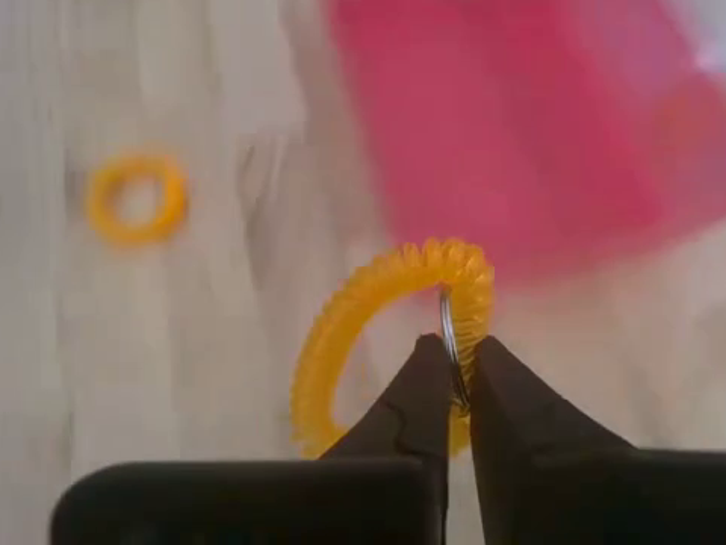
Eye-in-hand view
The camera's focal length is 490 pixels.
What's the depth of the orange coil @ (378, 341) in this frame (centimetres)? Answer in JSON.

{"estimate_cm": 25.4}

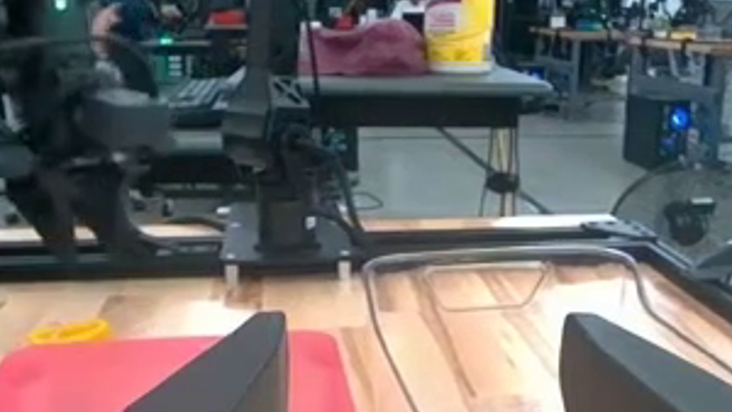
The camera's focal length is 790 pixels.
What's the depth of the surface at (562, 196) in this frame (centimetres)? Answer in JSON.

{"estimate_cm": 416.0}

